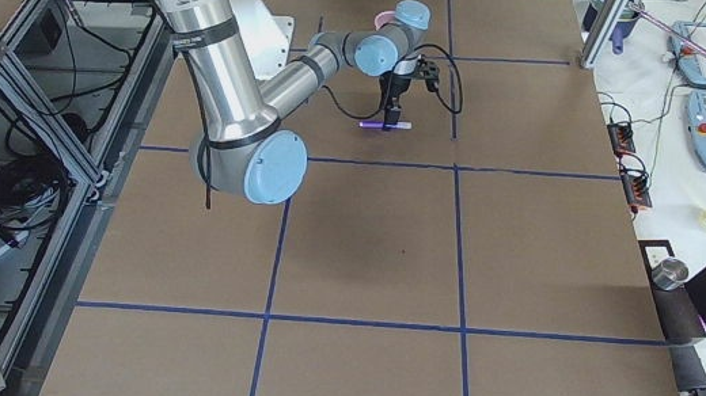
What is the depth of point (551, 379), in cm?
95.5
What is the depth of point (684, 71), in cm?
155.3
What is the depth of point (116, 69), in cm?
246.6
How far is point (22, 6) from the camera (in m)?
1.668
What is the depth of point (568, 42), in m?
1.505
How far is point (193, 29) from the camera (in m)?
0.660
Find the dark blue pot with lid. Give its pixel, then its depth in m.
(626, 27), 1.647 m
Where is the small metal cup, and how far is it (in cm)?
(670, 274), 108.9 cm
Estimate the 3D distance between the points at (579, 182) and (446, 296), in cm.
45.6
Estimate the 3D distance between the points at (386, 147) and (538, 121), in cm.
41.9
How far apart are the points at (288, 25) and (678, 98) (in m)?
1.205
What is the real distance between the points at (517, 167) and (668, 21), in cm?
97.3
